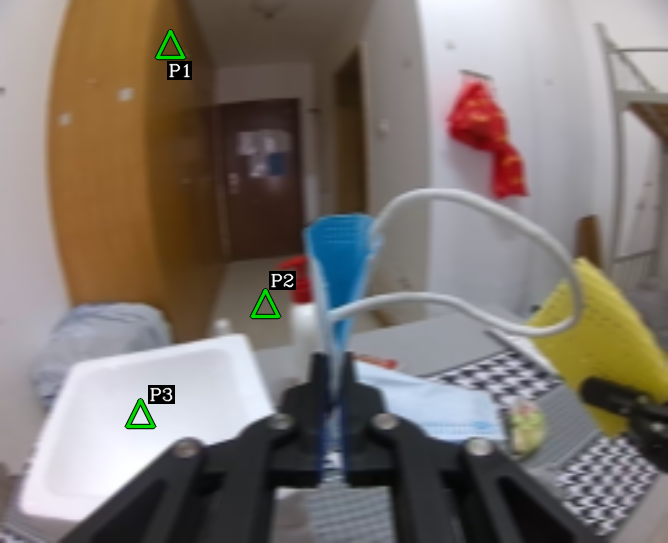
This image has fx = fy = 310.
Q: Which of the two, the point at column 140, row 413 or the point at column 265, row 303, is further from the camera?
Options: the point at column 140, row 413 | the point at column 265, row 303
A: the point at column 265, row 303
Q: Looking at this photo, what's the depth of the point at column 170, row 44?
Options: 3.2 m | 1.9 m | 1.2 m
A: 1.2 m
